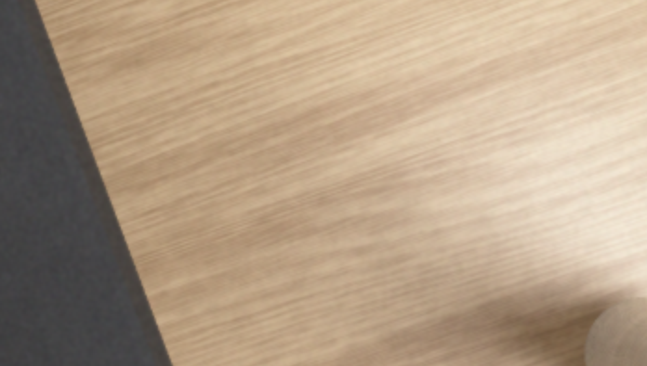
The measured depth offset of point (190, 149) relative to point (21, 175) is 654 mm.
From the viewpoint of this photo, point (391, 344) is 885 mm away.
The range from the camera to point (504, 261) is 890 mm.
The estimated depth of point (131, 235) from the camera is 863 mm.
